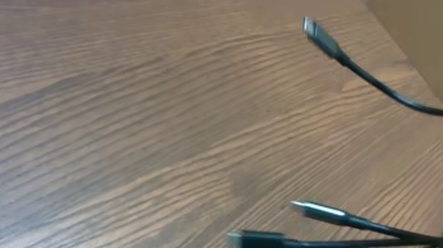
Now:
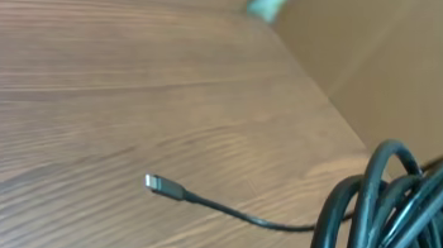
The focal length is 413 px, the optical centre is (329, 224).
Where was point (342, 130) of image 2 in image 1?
[382, 40]
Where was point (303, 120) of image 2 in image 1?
[339, 29]
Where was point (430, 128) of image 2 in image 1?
out of view
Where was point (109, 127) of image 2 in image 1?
[136, 35]
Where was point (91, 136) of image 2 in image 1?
[118, 44]
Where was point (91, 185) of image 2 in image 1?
[123, 96]
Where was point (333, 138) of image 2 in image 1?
[372, 48]
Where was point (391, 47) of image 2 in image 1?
out of view
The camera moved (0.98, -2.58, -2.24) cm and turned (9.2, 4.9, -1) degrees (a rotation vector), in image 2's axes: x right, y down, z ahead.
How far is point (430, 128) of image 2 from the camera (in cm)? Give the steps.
Match in image 1: out of view, so can't triangulate
Estimated depth ~ 80.2 cm
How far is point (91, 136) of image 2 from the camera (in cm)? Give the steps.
Match in image 1: (118, 44)
Lens distortion: small
With the camera's turn undone = (118, 44) rotated by (-9.2, -4.9, 1) degrees = (88, 108)
Disparity in y = 108 - 136 = -28 px
Pixels from centre = 108 - 224 = -116 px
Depth = (focal length * move down - pixels from centre * move ahead) / disparity = (413 * (-2.58) - (-116) * (-2.24)) / (-28) = (-1065.54 - 259.84) / (-28) = -1325.38 / (-28) = 47.3 cm
